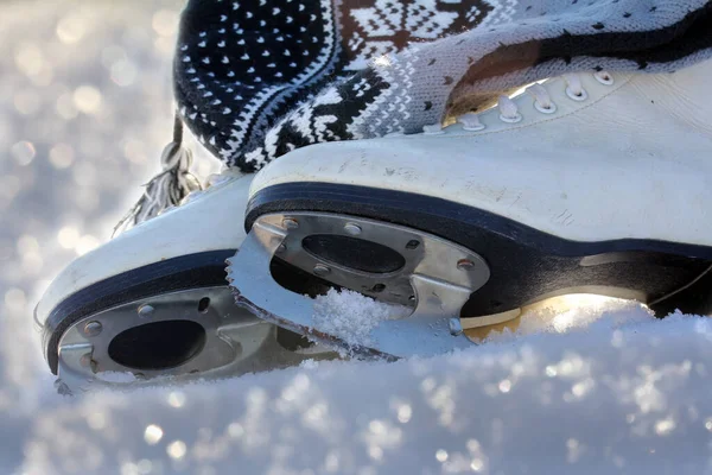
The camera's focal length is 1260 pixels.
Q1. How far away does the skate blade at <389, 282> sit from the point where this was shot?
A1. That's 53.2 centimeters.

